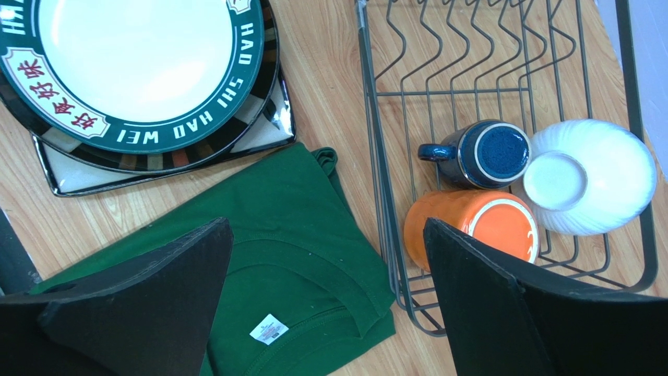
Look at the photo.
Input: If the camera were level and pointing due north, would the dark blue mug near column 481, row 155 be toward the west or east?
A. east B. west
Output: A
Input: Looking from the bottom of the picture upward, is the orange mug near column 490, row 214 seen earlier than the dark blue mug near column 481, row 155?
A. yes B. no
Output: A
